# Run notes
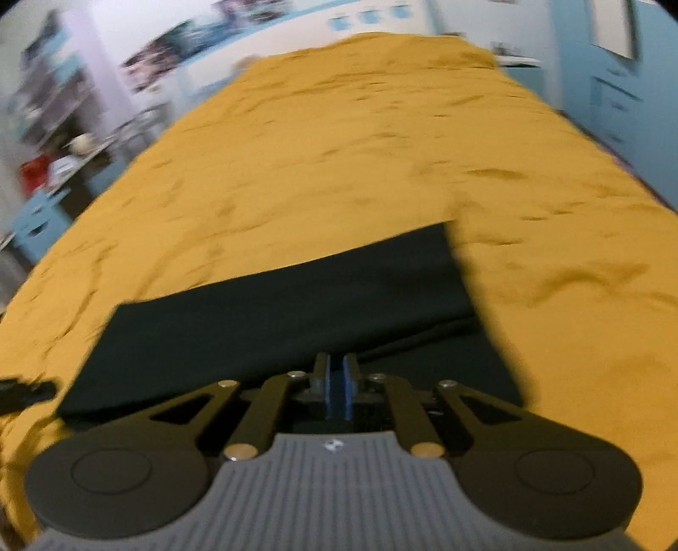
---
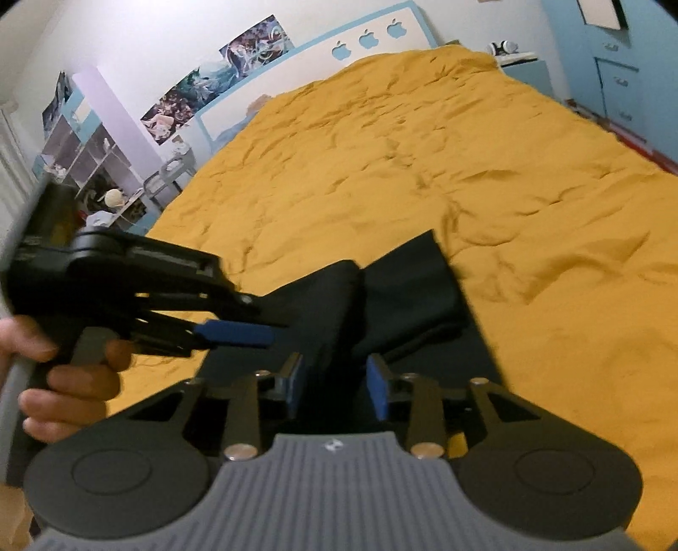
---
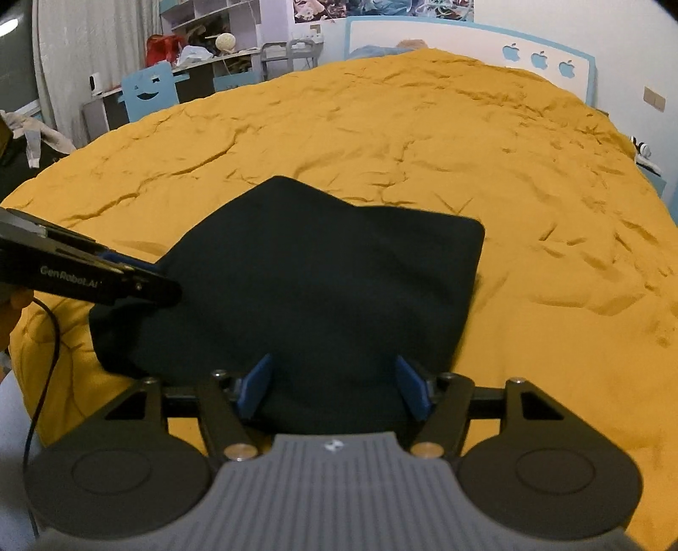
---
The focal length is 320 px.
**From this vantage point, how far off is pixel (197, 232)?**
24.3 cm

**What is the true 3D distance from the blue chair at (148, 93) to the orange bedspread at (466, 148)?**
194.5 cm

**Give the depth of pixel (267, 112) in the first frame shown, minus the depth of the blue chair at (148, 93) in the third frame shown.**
-46.4 cm

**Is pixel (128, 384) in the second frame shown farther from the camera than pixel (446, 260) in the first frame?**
Yes

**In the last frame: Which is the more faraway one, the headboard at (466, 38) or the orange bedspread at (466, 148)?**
The headboard

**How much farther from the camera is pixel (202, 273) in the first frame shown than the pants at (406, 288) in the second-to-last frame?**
17.2 cm

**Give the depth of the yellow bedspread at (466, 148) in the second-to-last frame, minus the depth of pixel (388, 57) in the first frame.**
-52.1 cm

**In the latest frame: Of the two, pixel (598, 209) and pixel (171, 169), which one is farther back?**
Pixel (171, 169)

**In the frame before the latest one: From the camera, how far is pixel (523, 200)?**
29.4 cm

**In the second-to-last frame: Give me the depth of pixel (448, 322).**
21.2 cm

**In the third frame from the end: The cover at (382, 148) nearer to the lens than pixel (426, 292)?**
No

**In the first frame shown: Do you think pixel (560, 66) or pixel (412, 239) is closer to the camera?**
Pixel (412, 239)

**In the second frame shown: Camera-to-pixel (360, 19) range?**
129.8 cm

